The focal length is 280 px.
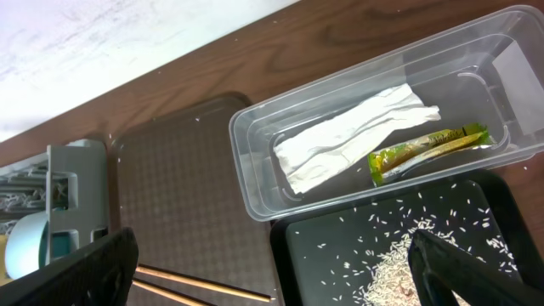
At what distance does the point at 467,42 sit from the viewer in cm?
29.6

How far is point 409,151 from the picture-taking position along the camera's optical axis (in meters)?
0.331

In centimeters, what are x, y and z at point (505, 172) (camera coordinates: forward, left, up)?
(31.2, -27.0, -2.4)

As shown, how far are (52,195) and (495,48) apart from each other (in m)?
0.632

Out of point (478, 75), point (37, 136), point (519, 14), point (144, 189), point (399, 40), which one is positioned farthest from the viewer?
point (37, 136)

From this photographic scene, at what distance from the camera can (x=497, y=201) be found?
308 mm

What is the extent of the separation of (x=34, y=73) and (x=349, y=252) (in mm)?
581

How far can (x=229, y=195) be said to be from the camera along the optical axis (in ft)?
1.404

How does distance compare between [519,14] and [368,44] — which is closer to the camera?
[519,14]

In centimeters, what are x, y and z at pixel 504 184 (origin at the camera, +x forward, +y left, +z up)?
(30.7, -26.5, -3.7)

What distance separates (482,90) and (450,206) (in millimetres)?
146

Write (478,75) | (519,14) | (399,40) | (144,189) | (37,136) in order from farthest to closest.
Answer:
(37,136) > (144,189) > (399,40) > (478,75) > (519,14)

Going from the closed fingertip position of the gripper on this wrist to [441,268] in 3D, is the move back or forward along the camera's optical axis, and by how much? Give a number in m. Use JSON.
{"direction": "back", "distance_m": 0.017}

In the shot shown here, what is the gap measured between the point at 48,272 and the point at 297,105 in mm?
336

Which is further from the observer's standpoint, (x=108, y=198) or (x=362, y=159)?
(x=108, y=198)

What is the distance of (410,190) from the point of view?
0.343 meters

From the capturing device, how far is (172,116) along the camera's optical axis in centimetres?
49.2

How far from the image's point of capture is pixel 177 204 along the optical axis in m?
0.458

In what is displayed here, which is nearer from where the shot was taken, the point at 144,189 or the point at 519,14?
the point at 519,14

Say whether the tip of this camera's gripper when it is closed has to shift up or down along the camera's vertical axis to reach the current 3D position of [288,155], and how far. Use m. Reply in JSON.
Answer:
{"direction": "up", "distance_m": 0.030}

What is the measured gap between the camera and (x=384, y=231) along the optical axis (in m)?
0.346

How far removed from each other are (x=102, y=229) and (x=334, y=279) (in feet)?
1.341

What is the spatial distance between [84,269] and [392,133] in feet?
1.159

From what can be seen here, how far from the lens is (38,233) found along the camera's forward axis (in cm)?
40.6

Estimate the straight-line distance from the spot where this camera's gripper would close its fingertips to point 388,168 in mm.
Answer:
284

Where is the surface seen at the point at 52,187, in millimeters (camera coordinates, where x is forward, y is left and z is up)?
(435, 346, -57)

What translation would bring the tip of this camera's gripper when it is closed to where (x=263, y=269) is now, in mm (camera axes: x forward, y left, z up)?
(295, 8, -133)
